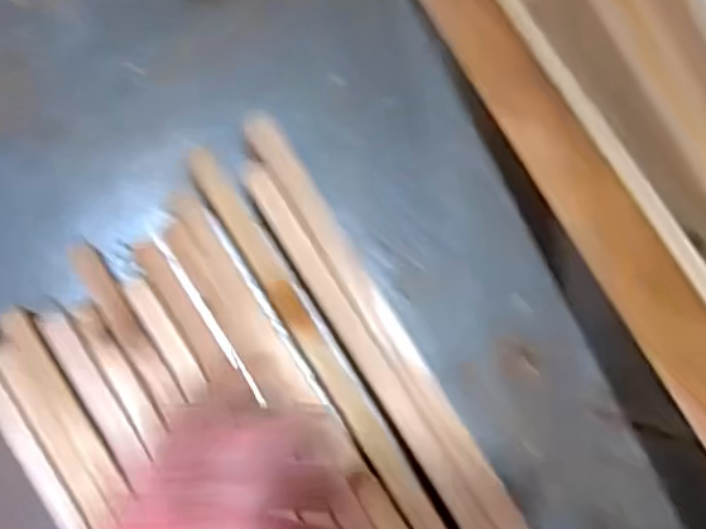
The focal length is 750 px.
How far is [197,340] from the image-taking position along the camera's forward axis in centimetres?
39.9

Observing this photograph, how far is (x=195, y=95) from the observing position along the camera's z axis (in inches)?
18.58

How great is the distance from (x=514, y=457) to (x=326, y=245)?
16.4 cm

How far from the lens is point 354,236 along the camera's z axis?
1.532 ft

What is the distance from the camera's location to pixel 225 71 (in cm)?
47.9

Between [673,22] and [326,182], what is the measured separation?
189mm

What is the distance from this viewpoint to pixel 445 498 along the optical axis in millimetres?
390

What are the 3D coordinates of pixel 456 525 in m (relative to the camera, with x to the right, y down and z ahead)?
(0.050, 0.135, 0.388)

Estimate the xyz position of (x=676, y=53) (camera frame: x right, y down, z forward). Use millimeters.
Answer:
(148, -97, 414)

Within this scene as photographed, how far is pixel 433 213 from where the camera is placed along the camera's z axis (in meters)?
0.477

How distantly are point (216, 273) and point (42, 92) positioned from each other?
0.172 meters

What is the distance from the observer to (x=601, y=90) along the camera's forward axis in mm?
432

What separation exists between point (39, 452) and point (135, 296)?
100 mm

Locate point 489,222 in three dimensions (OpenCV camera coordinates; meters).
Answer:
(0.075, -0.022, 0.476)

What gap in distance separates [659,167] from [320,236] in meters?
0.165

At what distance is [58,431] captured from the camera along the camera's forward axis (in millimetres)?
376

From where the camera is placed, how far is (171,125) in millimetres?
465
